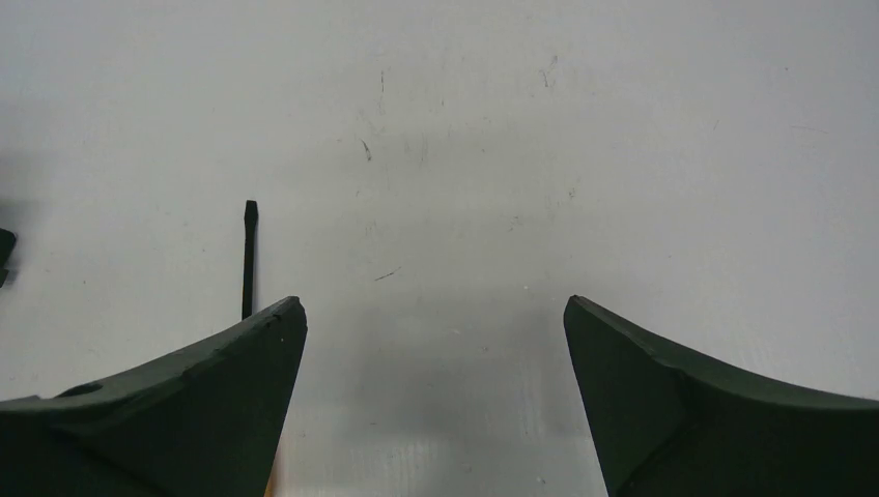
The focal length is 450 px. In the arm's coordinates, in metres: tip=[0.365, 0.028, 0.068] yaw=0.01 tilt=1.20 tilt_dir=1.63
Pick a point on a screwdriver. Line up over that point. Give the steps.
Screwdriver: at (249, 260)
Going straight down, the gripper lands at: (453, 329)
Gap right in the image ≈ -0.101 m
Gap up in the image ≈ 0.035 m
Image right, in the arm's axes = (cos(yaw), sin(yaw)) = (cos(0.01), sin(0.01)) = (1.000, 0.010)
Image up, in the arm's axes = (-sin(yaw), cos(yaw)) = (-0.010, 1.000)
Move = gap right * image right + gap up * image up = -0.101 * (1.000, 0.010) + 0.035 * (-0.010, 1.000) = (-0.101, 0.034) m
New position = tip + move = (0.365, 0.028) + (-0.101, 0.034) = (0.264, 0.062) m
Length of the move = sqrt((-0.101)^2 + 0.034^2) = 0.107 m
Lined up before the move (within 0.02 m)? 0.107 >= 0.02, so no
